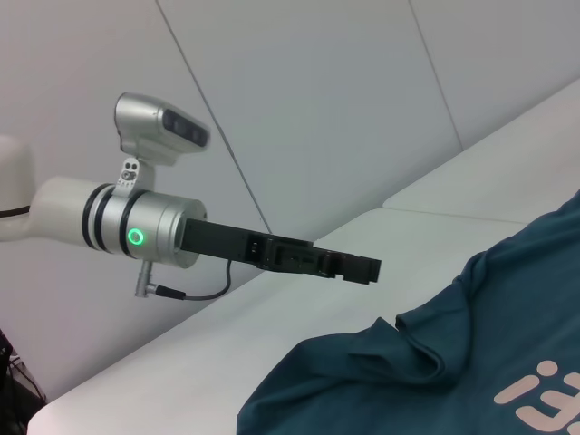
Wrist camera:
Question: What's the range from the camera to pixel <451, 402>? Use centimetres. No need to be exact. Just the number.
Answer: 40

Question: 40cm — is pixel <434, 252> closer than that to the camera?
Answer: no

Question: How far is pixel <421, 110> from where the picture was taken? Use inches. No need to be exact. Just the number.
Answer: 37

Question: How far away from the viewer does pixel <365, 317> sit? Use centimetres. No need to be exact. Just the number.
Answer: 57

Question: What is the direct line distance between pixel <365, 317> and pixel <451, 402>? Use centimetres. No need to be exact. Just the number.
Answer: 18

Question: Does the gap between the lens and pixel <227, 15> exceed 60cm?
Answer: yes

